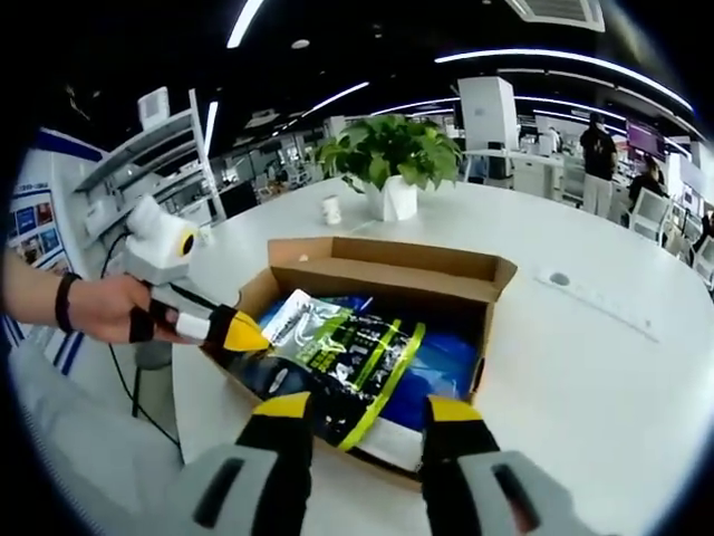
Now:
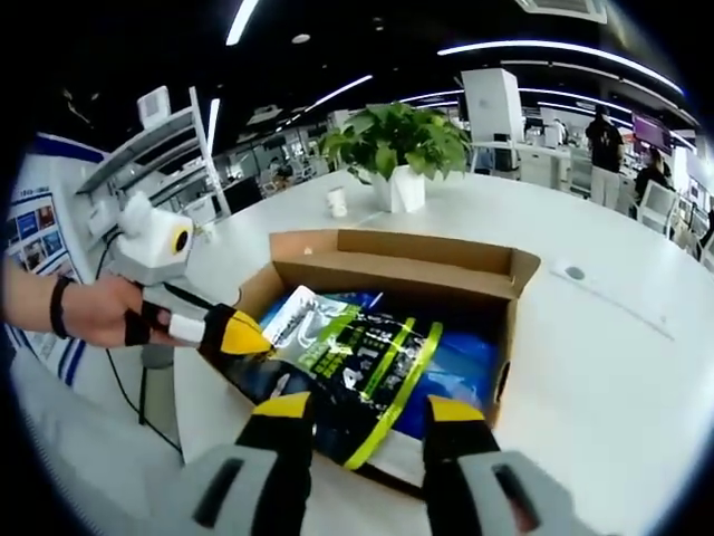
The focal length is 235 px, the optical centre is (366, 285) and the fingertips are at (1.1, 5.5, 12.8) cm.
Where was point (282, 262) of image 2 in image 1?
[280, 268]
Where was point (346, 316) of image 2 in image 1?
[339, 318]
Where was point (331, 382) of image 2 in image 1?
[326, 376]
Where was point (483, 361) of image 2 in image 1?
[463, 358]
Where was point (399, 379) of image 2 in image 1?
[386, 372]
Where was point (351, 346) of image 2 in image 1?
[344, 344]
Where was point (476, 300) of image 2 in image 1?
[458, 304]
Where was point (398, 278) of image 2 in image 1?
[387, 284]
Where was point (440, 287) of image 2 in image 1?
[425, 292]
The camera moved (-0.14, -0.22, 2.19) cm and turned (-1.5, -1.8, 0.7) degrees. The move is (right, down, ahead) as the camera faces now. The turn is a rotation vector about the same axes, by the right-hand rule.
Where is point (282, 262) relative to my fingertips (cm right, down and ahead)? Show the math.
In image 1: (280, 268)
Lens distortion: small
Without the rotation = (280, 268) rotated by (1.5, 1.8, -0.7) degrees = (288, 263)
Disparity in x = 288 − 282 = 6 px, too small to triangulate
Estimated depth ≈ 28.8 cm
Right of the camera ≈ -10.8 cm
Down from the camera ≈ -3.0 cm
Offset = (right, down, depth) − fingertips = (-10.8, -3.0, 28.8) − (1.1, 5.5, 12.8) = (-11.9, -8.5, 16.0) cm
If I closed now, would that point be between the fingertips? no
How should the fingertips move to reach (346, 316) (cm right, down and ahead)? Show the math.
In image 1: (339, 318)
Lens distortion: small
Without the rotation = (339, 318) rotated by (1.5, 1.8, -0.7) degrees = (347, 312)
Disparity in y = 312 − 316 = -4 px, too small to triangulate
Estimated depth ≈ 19.8 cm
Right of the camera = (x − centre x) × depth ÷ focal length = (346 − 366) × 19.8 ÷ 235 = -1.7 cm
Down from the camera = (y − centre y) × depth ÷ focal length = (316 − 285) × 19.8 ÷ 235 = 2.6 cm
Offset = (right, down, depth) − fingertips = (-1.7, 2.6, 19.8) − (1.1, 5.5, 12.8) = (-2.8, -2.9, 7.0) cm
If I closed now, would that point be between the fingertips? no
